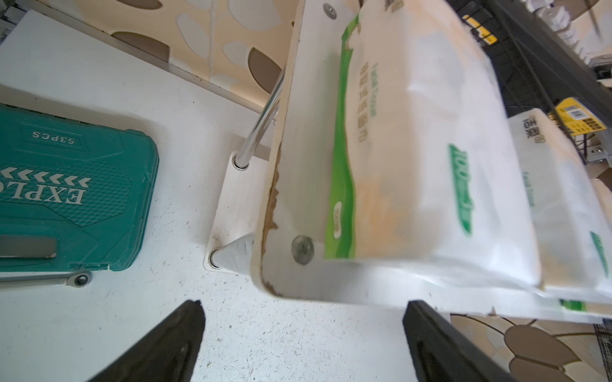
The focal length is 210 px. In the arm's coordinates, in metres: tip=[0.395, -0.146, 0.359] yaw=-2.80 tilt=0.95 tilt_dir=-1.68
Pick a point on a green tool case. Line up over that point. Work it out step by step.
Green tool case: pixel (77, 170)
Going straight down, the gripper lands at: (305, 310)
Gap right in the picture ≈ -0.180 m
Gap up in the picture ≈ 0.137 m
Picture right, in the arm's axes = (cos(yaw), sin(yaw)) = (cos(-2.80), sin(-2.80)) = (-0.942, -0.335)
Picture up, in the arm's axes = (-sin(yaw), cos(yaw)) = (0.335, -0.942)
Move = gap right · picture right + gap up · picture up = -0.180 · (-0.942, -0.335) + 0.137 · (0.335, -0.942) = (0.215, -0.069) m
Goal = tip + move = (0.395, -0.146) + (0.215, -0.069) = (0.610, -0.215) m
Length of the move = √(0.215² + (-0.069)²) = 0.226 m
Lined up before moving (within 0.02 m)? 0.226 ≥ 0.02, so no
